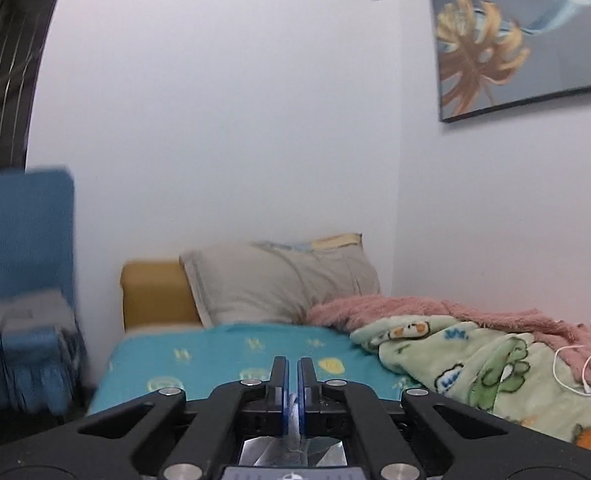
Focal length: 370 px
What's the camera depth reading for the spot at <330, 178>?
Its depth is about 145.8 cm.
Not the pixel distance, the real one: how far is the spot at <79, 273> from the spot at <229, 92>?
Best guess: 87.1 cm.
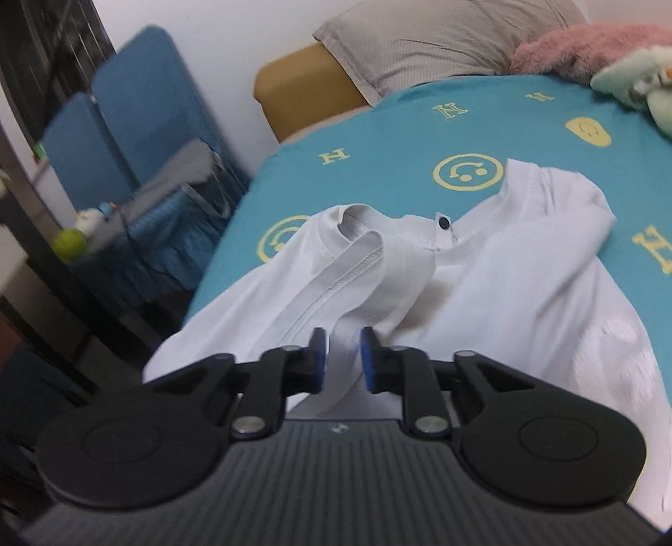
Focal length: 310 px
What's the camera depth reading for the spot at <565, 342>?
Its depth is about 11.6 cm.
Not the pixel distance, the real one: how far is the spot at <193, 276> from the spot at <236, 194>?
Best guess: 27.5 cm.
